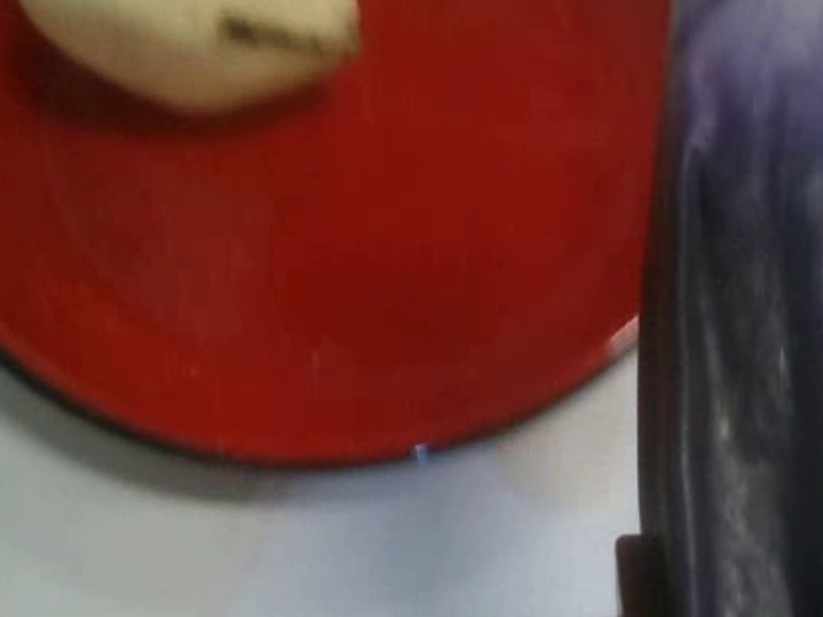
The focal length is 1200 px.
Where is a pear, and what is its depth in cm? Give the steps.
Position in the image: (180, 8)
Opposite edges: (26, 16), (358, 16)
Span in the image = 358 - 26 = 332 px
Real span: about 8.8 cm
Depth = focal length * real span / span in the image = 1200 * 8.8 / 332 = 31.8 cm
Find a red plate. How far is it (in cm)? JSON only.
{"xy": [352, 258], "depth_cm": 36.3}
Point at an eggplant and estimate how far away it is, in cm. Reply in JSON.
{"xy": [764, 378], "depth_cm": 16.7}
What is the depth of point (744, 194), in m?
0.171
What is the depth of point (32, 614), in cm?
33.2
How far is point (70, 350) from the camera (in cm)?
32.8
